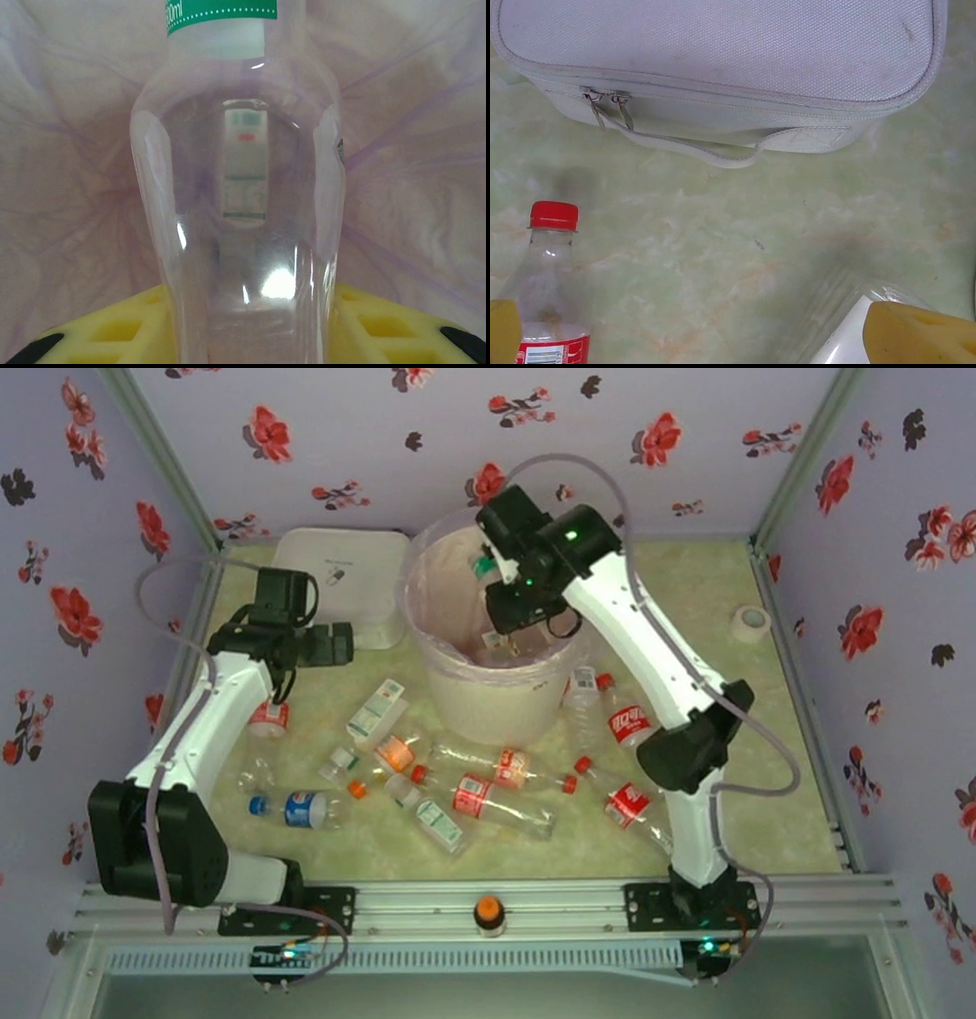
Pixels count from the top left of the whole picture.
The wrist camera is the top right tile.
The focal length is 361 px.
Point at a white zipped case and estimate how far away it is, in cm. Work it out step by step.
Pixel: (715, 39)
Opposite edges: (514, 67), (939, 67)
Apparent size = 939 − 514 = 425 px
Physical size ≈ 22.7 cm
Distance from the camera = focal length × physical size ÷ apparent size = 361 × 22.7 ÷ 425 = 19.3 cm
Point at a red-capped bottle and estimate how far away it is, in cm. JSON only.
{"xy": [549, 314], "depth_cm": 25.7}
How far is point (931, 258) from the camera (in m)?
0.252
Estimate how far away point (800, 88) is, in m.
0.186
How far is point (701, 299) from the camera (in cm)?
25.6
